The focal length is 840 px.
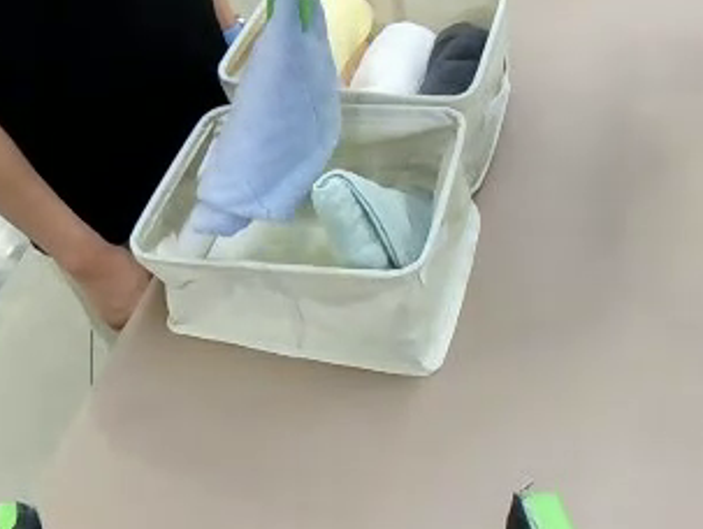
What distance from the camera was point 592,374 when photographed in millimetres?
734

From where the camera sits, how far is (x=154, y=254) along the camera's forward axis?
29.59 inches

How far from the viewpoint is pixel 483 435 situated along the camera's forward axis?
710 mm

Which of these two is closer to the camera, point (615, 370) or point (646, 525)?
point (646, 525)

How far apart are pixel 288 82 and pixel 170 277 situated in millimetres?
232

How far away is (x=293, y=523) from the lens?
0.678 meters

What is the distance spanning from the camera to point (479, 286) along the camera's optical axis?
818mm

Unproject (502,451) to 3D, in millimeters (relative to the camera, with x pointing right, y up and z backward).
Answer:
(131, -158, -697)

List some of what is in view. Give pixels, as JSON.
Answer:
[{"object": "dark grey roll", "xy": [458, 54]}]

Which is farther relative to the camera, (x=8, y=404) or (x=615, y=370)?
(x=8, y=404)

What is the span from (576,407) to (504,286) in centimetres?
15.0

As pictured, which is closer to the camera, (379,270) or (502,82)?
(379,270)

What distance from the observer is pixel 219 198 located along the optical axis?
0.629 metres

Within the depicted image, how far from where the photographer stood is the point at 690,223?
836 millimetres

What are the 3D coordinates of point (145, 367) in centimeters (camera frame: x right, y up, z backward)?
(-20.3, -10.1, -80.4)

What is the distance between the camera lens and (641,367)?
2.401ft

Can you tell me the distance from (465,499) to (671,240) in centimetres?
35.8

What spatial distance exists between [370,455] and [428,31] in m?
0.489
